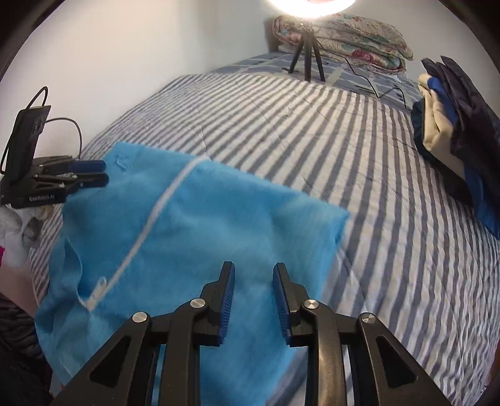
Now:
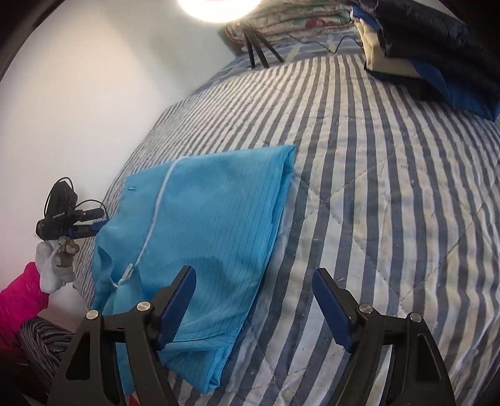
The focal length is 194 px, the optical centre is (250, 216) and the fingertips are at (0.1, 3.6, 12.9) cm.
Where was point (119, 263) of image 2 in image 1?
[86, 269]
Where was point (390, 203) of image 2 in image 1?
[411, 305]
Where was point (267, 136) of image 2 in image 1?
[309, 174]
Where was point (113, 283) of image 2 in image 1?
[78, 296]
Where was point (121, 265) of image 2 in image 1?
[89, 273]
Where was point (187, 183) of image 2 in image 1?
[209, 202]
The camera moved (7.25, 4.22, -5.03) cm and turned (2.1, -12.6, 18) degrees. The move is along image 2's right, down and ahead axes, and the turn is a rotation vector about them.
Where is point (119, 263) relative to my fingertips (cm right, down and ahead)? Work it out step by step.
Same point in image 1: (86, 269)
Lens distortion: too large to triangulate
Depth by eye ≈ 23.2 cm
Right of the camera ≈ -19.3 cm
Down from the camera ≈ 6.9 cm
From the fingertips = (right, down, depth) − fingertips = (-19.3, 6.9, 23.2) − (0.1, 3.6, 12.9) = (-19.4, 3.3, 10.3) cm
Would closing now pinch that exact spot? no
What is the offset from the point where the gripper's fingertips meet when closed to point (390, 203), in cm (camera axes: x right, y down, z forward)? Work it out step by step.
Same point in image 1: (411, 305)
Lens distortion: too large to triangulate
Depth by eye ≈ 12.8 cm
Right of the camera ≈ 11.4 cm
Down from the camera ≈ -1.1 cm
From the fingertips = (right, down, depth) − fingertips = (11.4, -1.1, 12.8) − (0.1, 3.6, 12.9) = (11.3, -4.7, -0.1) cm
Would closing now pinch that exact spot? no
